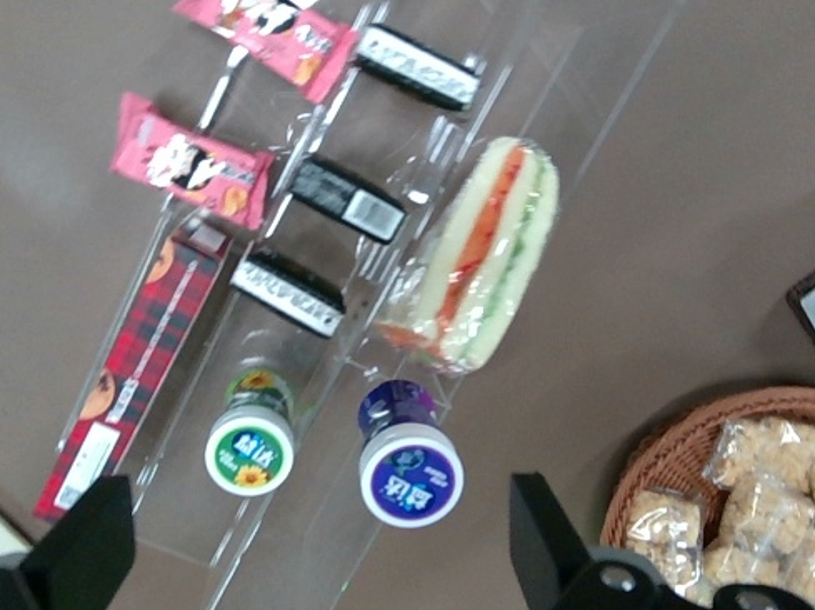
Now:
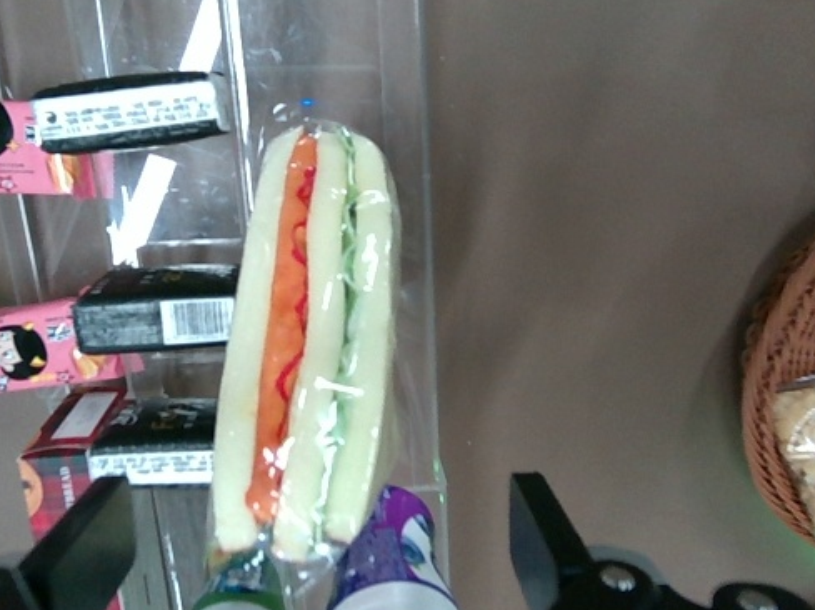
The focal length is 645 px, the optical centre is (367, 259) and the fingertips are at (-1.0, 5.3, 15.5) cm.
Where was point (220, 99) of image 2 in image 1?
[473, 94]
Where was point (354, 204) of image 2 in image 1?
[536, 198]
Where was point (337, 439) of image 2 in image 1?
[482, 320]
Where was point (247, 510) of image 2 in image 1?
[435, 321]
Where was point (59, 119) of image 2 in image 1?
[377, 47]
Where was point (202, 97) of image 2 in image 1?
[467, 87]
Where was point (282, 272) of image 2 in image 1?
[485, 212]
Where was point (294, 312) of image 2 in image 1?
[484, 236]
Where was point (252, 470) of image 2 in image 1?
[443, 303]
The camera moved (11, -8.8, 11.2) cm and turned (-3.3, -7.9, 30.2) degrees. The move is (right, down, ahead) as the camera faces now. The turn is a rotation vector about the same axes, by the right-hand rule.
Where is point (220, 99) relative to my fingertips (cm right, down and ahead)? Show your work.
Same point in image 1: (473, 94)
Lens distortion: small
Without the rotation = (473, 94) rotated by (3.3, 7.9, -30.2) degrees = (453, -5)
Shift in x = 453 − 220 = 233 px
Pixels from centre = 453 − 367 = 86 px
Depth = (focal length × move right − pixels from centre × move ahead) ÷ shift = (645 × 11 − 86 × 11.2) ÷ 233 = (7095 − 963.2) ÷ 233 = 6131.8 ÷ 233 = 26.3 cm
Right of the camera = (x − centre x) × depth ÷ focal length = (220 − 367) × 26.3 ÷ 645 = -6.0 cm
Down from the camera = (y − centre y) × depth ÷ focal length = (99 − 259) × 26.3 ÷ 645 = -6.5 cm
Offset = (right, down, depth) − fingertips = (-6.0, -6.5, 26.3) − (-1.0, 5.3, 15.5) = (-5.0, -11.8, 10.8) cm
Between the fingers? no
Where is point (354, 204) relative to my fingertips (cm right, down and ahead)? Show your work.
Same point in image 1: (536, 198)
Lens distortion: small
Without the rotation = (536, 198) rotated by (3.3, 7.9, -30.2) degrees = (566, 54)
Shift in x = 566 − 354 = 212 px
Pixels from centre = 566 − 367 = 199 px
Depth = (focal length × move right − pixels from centre × move ahead) ÷ shift = (645 × 11 − 199 × 11.2) ÷ 212 = (7095 − 2228.8) ÷ 212 = 4866.2 ÷ 212 = 23.0 cm
Right of the camera = (x − centre x) × depth ÷ focal length = (354 − 367) × 23.0 ÷ 645 = -0.5 cm
Down from the camera = (y − centre y) × depth ÷ focal length = (204 − 259) × 23.0 ÷ 645 = -2.0 cm
Offset = (right, down, depth) − fingertips = (-0.5, -2.0, 23.0) − (-1.0, 5.3, 15.5) = (0.5, -7.3, 7.5) cm
Between the fingers? no
